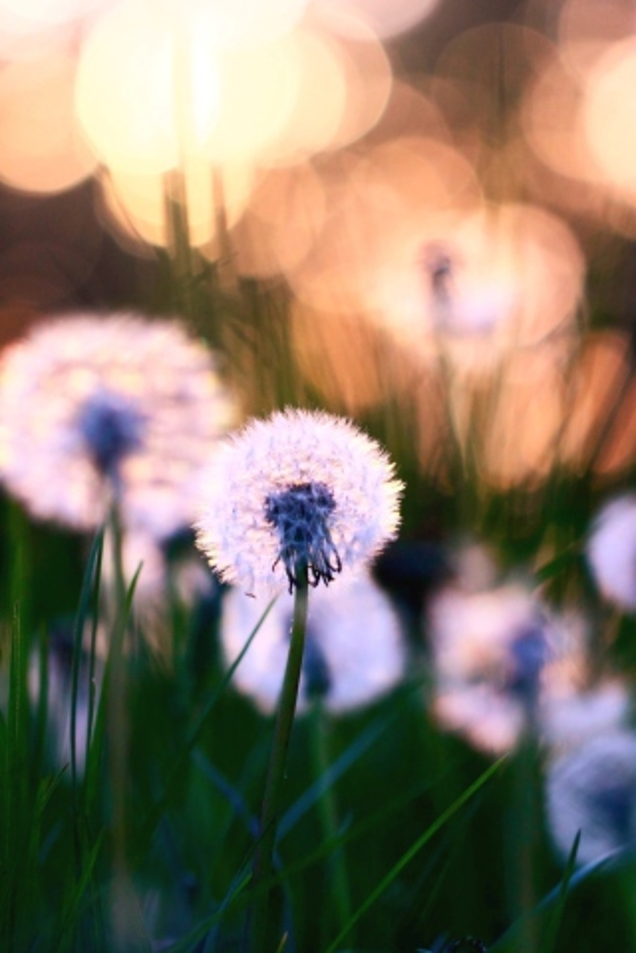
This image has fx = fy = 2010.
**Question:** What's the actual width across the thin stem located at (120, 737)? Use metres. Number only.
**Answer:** 0.004

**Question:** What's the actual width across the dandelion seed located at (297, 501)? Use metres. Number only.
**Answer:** 0.042

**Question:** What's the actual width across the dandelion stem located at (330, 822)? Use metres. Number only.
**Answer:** 0.004

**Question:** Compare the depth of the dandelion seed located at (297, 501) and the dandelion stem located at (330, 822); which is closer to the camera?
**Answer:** dandelion seed

